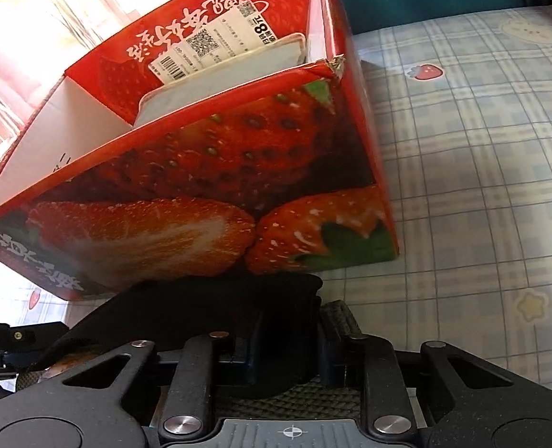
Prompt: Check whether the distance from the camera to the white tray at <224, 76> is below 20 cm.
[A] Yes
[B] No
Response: [B]

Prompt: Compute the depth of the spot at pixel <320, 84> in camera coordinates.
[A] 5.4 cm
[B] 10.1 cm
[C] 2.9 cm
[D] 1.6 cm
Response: [B]

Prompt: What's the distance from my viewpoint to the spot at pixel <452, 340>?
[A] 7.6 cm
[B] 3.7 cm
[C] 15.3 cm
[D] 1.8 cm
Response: [C]

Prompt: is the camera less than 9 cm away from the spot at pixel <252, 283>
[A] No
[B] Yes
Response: [A]

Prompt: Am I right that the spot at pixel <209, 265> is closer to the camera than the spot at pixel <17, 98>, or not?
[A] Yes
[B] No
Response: [A]

